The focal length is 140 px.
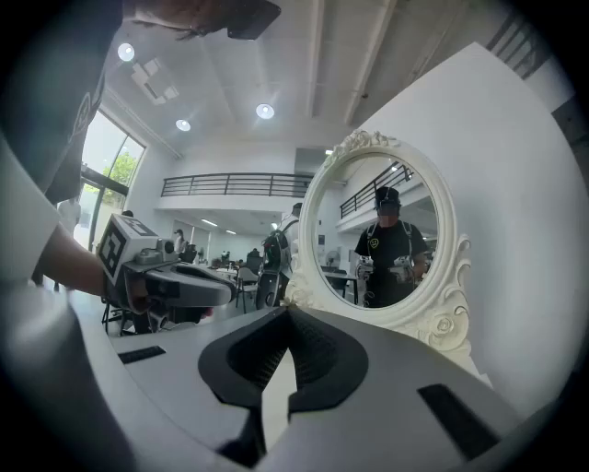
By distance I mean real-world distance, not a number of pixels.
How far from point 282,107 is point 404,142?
14.685ft

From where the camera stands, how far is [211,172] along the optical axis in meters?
3.728

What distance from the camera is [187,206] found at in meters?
3.603

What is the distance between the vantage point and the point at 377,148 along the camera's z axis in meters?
0.424

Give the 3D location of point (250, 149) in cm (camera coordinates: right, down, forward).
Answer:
(-136.0, -274.3, 385.6)

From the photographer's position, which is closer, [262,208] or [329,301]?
[329,301]

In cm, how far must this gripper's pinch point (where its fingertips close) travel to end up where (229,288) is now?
8.0

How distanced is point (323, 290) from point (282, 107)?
4767mm

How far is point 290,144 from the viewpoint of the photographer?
3.986 m

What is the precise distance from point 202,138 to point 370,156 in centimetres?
551.0

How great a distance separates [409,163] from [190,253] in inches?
150.07

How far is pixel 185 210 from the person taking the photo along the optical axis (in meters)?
3.720

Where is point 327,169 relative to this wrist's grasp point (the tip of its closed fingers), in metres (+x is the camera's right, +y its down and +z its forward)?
(0.149, -0.346, 0.450)

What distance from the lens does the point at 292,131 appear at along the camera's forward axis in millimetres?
3752

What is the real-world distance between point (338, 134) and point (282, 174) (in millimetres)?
2263

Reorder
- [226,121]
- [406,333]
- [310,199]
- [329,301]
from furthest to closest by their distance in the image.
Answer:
[226,121], [310,199], [329,301], [406,333]

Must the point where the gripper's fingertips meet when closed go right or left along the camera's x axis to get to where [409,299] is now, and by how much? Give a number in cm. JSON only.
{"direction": "right", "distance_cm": 34.7}

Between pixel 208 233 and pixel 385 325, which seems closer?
pixel 385 325

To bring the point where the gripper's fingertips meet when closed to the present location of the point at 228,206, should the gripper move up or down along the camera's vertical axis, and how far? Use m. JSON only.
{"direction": "up", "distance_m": 0.909}

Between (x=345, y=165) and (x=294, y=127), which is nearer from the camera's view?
(x=345, y=165)

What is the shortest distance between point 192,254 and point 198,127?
398.9 centimetres

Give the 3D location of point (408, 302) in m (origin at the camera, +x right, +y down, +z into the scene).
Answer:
(0.333, 0.191, 0.318)

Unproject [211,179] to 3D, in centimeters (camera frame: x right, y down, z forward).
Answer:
(-252.6, -176.7, 370.9)

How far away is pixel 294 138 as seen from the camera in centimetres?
394.1

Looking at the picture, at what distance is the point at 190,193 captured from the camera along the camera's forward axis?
3650 millimetres

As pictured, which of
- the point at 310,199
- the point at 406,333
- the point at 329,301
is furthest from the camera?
the point at 310,199

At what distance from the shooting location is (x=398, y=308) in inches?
13.09
